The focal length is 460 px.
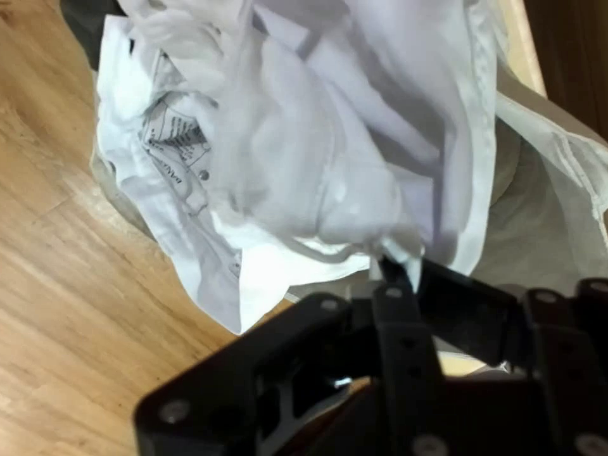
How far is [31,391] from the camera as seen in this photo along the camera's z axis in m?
1.536

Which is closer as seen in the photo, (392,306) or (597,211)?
(392,306)

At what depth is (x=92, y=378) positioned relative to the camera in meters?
1.553

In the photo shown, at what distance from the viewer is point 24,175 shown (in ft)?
3.755

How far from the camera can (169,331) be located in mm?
1506

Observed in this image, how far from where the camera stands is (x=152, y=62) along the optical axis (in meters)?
0.306

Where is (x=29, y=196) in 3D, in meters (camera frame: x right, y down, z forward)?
(-0.681, -0.078, 1.175)

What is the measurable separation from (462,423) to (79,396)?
178.0cm

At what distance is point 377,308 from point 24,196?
1.276 meters

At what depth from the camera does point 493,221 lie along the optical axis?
1.912ft

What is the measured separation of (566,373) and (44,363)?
1691 mm

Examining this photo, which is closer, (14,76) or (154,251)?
(14,76)

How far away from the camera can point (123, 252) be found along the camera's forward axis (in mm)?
1316

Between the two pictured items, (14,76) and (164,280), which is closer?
(14,76)

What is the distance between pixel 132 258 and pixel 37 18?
2.080 feet

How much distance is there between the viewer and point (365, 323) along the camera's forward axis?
0.120 m

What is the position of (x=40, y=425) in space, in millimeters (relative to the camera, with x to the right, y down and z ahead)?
(-908, 681, 1629)

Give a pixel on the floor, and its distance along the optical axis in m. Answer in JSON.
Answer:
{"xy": [5, 285], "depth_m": 1.305}
